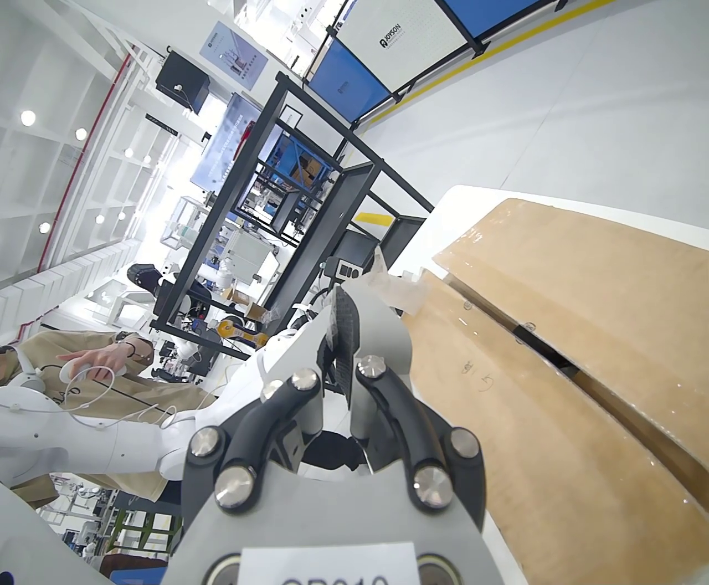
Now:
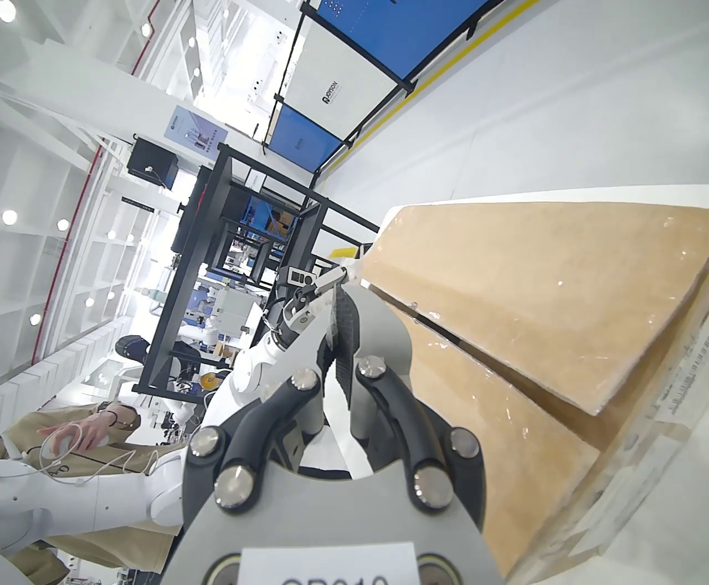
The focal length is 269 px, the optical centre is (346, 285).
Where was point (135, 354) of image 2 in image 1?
[147, 283]
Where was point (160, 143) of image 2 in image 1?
[194, 60]
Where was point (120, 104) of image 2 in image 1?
[157, 11]
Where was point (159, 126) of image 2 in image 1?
[196, 41]
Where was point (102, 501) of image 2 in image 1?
[120, 448]
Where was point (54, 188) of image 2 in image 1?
[77, 93]
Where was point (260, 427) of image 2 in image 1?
on the gripper
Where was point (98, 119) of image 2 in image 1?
[132, 24]
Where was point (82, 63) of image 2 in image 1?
out of view
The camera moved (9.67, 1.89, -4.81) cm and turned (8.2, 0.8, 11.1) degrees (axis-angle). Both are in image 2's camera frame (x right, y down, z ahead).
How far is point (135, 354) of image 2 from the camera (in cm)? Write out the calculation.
In image 1: (147, 283)
Lens distortion: small
With the camera's turn undone = (147, 283) rotated by (-8.2, -0.8, -11.1) degrees = (144, 362)
Parallax in x = 144 - 135 = 9 px, too small to triangulate
Depth ~ 143.9 cm
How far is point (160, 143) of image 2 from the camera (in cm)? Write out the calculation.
In image 1: (194, 60)
Lens distortion: too large to triangulate
Depth ~ 296.6 cm
